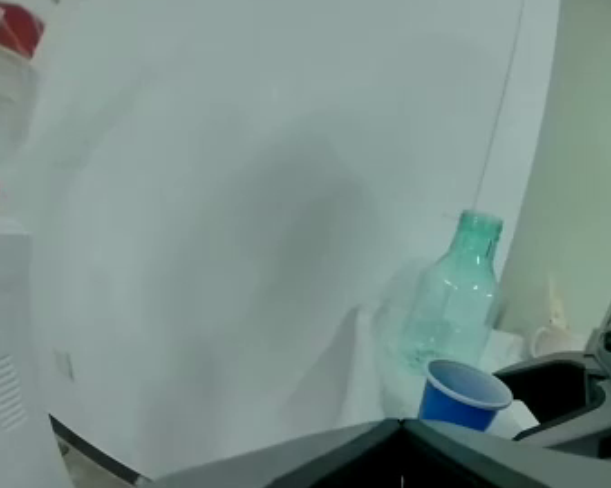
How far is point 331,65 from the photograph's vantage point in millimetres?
513

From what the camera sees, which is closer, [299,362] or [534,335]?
[534,335]

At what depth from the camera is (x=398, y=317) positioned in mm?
449

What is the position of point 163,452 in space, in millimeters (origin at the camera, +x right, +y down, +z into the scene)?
(-439, 546, 640)

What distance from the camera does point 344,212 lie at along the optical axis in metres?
0.504

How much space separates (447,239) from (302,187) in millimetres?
287

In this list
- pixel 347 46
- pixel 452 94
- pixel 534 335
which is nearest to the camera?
pixel 534 335

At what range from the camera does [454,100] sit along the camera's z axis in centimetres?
45.1

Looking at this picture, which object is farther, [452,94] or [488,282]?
[452,94]

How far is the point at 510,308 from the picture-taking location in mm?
539

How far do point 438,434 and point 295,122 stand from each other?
21.68 inches

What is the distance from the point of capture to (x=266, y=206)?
54.2 centimetres

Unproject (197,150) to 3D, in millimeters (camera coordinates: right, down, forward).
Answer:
(-226, -192, 583)

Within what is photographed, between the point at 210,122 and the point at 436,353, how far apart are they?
0.605 metres

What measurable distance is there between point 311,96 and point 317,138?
0.088m

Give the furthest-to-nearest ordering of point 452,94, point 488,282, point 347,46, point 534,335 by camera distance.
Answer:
point 347,46, point 452,94, point 534,335, point 488,282

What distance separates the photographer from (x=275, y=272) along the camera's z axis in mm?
538

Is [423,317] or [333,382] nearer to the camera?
[423,317]

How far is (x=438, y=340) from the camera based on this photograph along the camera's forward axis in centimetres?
31.3

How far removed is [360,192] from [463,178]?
0.196 metres

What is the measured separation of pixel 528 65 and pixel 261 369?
2.828 feet

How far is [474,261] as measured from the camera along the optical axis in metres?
0.318

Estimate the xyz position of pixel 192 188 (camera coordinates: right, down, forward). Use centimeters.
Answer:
(-23.4, -11.4, 58.5)
